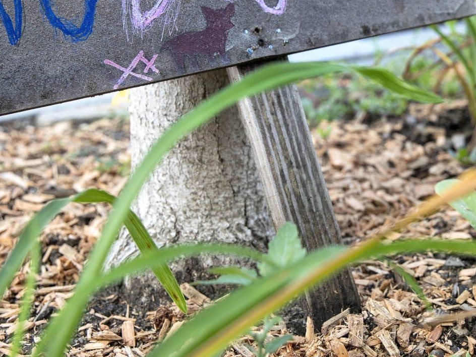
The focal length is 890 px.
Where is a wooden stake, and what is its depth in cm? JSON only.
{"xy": [295, 183], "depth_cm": 66.3}
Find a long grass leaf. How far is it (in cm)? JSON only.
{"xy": [137, 181], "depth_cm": 48.8}
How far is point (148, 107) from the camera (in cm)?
74.9
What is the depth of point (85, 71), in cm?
60.7
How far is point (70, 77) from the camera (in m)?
0.603
